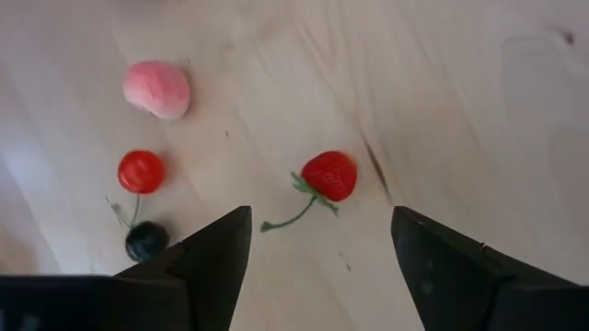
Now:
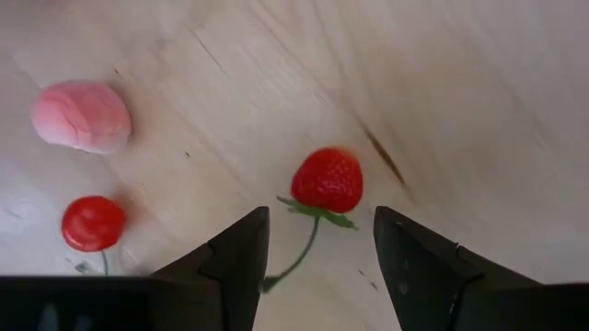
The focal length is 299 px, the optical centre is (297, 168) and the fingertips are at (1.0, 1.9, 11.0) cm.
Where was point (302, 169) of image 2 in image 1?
[312, 162]
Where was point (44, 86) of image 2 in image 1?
[136, 62]
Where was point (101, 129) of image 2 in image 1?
[170, 100]
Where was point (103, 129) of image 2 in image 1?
[171, 100]
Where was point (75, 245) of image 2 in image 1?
[124, 185]
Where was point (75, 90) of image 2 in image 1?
[159, 68]
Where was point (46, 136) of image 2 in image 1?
[130, 98]
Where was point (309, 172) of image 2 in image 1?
[318, 164]
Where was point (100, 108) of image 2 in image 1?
[173, 85]
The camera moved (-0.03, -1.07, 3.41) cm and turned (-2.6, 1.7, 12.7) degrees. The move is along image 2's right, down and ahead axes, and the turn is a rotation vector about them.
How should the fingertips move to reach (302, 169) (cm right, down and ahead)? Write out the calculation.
Same point in image 1: (312, 162)
Lens distortion: small
With the camera's turn undone = (312, 162) rotated by (2.6, -1.7, -12.7) degrees = (300, 146)
Shift in y = 146 - 169 = -23 px
Pixels from centre = 146 - 168 = -22 px
Depth = (focal length * move down - pixels from centre * move ahead) / shift = (299 * (-1.07) - (-22) * 3.41) / (-23) = (-319.93 - (-75.02)) / (-23) = -244.91 / (-23) = 10.6 cm
Right of the camera = (x - centre x) * depth / focal length = (302 - 297) * 10.6 / 299 = 0.2 cm
Down from the camera = (y - centre y) * depth / focal length = (169 - 168) * 10.6 / 299 = 0.0 cm
Offset = (right, down, depth) - fingertips = (0.2, 0.0, 10.6) - (1.0, 1.9, 11.0) = (-0.8, -1.9, -0.4) cm
Between the fingers? no
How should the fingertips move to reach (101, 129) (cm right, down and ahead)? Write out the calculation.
Same point in image 1: (170, 100)
Lens distortion: small
With the camera's turn undone = (170, 100) rotated by (2.6, -1.7, -12.7) degrees = (144, 116)
Shift in x = 144 - 101 = 43 px
Pixels from centre = 144 - 297 = -153 px
Depth = (focal length * move right - pixels from centre * move ahead) / shift = (299 * (-0.03) - (-153) * 3.41) / 43 = (-8.97 - (-521.73)) / 43 = 512.76 / 43 = 11.9 cm
Right of the camera = (x - centre x) * depth / focal length = (101 - 297) * 11.9 / 299 = -7.8 cm
Down from the camera = (y - centre y) * depth / focal length = (129 - 168) * 11.9 / 299 = -1.6 cm
Offset = (right, down, depth) - fingertips = (-7.8, -1.6, 11.9) - (1.0, 1.9, 11.0) = (-8.8, -3.5, 0.9) cm
Between the fingers? no
